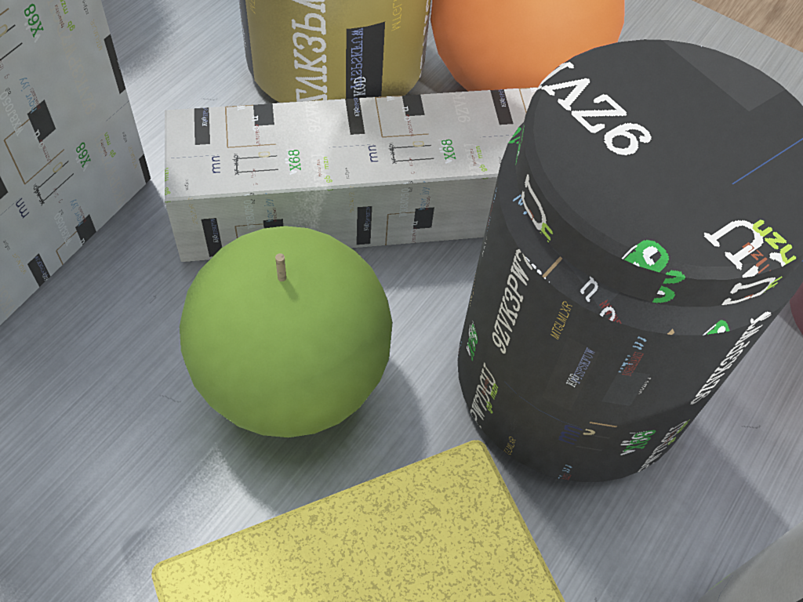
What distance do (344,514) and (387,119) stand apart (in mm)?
141

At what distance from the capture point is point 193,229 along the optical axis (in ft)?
1.01

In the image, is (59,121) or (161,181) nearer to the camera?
(59,121)

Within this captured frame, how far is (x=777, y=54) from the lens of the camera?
0.40 metres

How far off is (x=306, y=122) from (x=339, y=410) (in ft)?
0.36

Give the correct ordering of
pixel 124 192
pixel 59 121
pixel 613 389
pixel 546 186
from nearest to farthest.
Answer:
pixel 546 186
pixel 613 389
pixel 59 121
pixel 124 192

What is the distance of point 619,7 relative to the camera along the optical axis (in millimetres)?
333

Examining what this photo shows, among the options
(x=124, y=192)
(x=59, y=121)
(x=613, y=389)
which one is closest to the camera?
(x=613, y=389)

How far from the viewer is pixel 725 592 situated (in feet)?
0.76

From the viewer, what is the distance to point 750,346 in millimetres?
226

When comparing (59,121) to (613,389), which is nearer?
(613,389)

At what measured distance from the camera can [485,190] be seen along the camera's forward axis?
1.021 ft

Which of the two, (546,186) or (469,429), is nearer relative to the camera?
(546,186)

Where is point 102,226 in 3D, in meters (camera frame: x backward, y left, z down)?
(-0.328, 0.111, -0.028)

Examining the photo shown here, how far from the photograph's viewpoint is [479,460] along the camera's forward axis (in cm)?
26.1

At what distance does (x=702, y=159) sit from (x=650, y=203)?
0.02 m

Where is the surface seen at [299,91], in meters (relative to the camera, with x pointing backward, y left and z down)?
(-0.348, 0.040, -0.082)

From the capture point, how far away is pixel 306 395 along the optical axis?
25.0cm

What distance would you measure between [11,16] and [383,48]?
13.6cm

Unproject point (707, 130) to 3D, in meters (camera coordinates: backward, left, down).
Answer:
(-0.208, -0.072, -0.040)

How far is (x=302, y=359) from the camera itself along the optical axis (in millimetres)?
245

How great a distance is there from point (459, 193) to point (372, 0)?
0.244ft

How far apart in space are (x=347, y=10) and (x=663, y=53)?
0.428 feet
